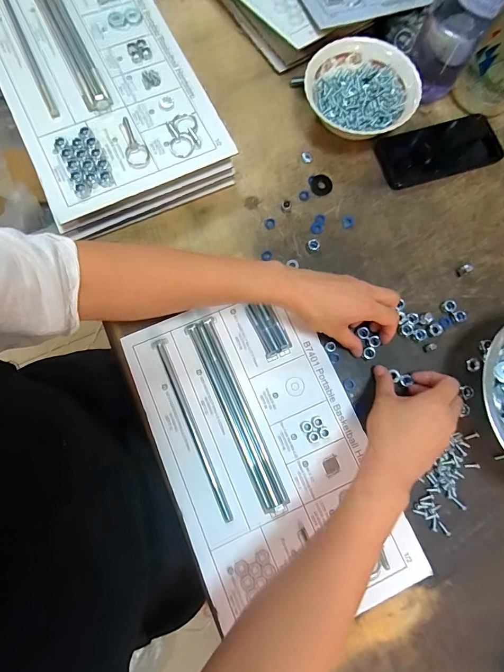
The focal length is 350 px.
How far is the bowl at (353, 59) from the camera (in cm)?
47.2
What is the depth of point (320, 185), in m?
0.474
